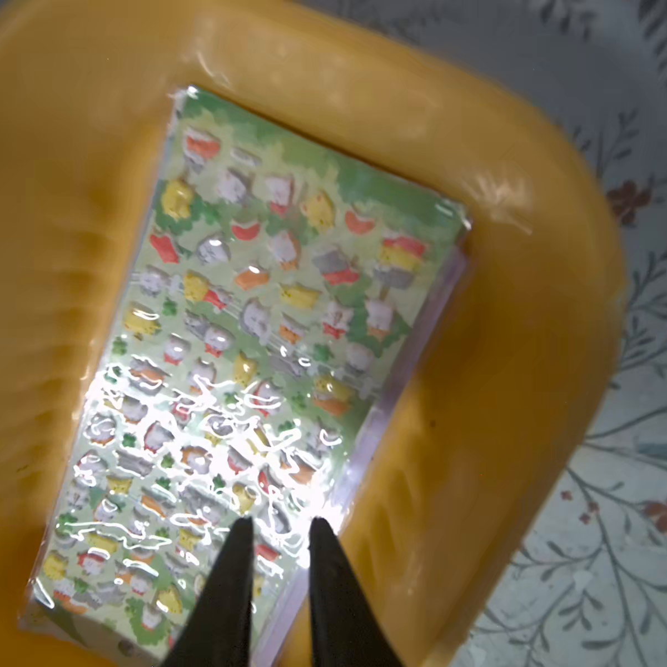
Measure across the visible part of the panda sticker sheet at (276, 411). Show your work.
Actual size: about 10.5 cm
Edge pixels: (103, 359), (376, 442)
Apparent size = sqrt((376 - 103)^2 + (442 - 359)^2) = 285 px
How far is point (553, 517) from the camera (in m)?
0.145
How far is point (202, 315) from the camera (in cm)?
13.3
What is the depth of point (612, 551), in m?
0.143
